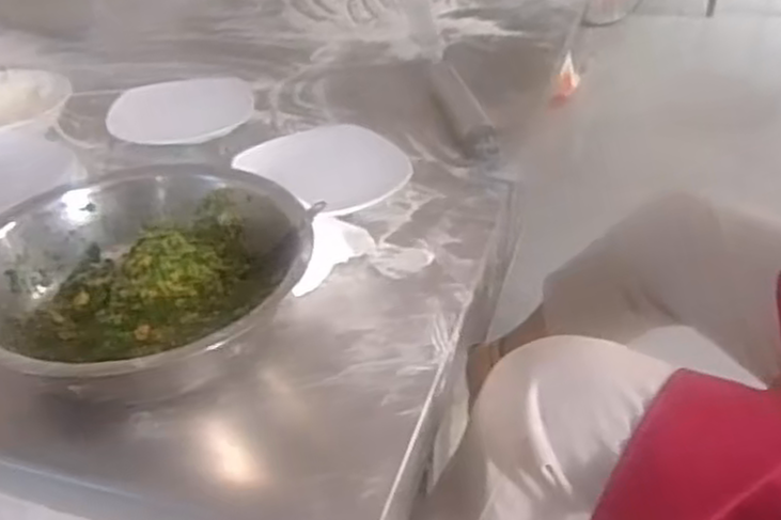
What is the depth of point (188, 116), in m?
1.034
